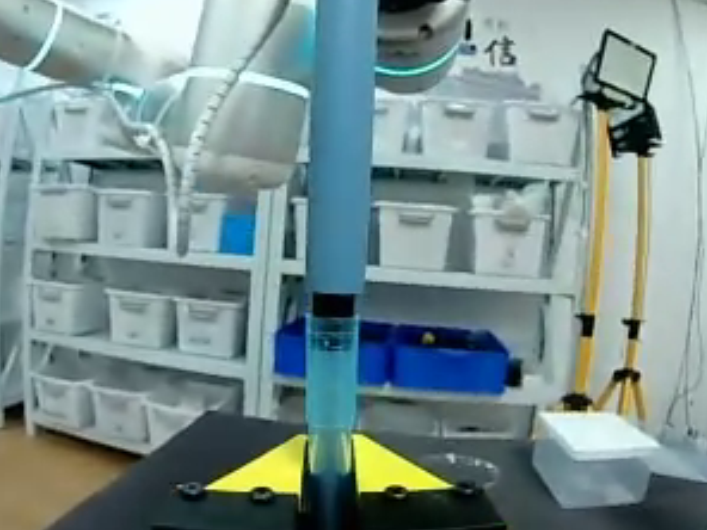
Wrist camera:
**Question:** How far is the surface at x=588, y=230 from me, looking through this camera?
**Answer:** 1.65 m.

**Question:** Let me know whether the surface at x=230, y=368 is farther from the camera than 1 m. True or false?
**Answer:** True.

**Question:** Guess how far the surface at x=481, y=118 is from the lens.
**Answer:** 1.80 m.

